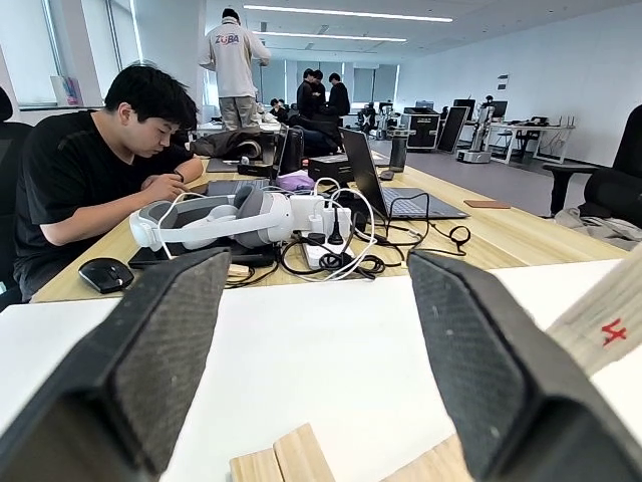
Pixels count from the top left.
**Could you estimate how far the point at x=301, y=446 is from the camera? Give it in mm.**
Approximately 251 millimetres

**Could you estimate how far the point at x=569, y=237 is from the camera? Give it in mm.**
Approximately 763 millimetres

**Could you estimate how far the point at x=397, y=212 is from the camera? Give it in mm.**
Approximately 867 millimetres

**Could you estimate how far the point at x=298, y=426 is from the camera? Give it in mm.**
Approximately 289 millimetres

**Could you estimate how far the point at x=272, y=201 is from the camera? Give it in mm.**
Approximately 594 millimetres

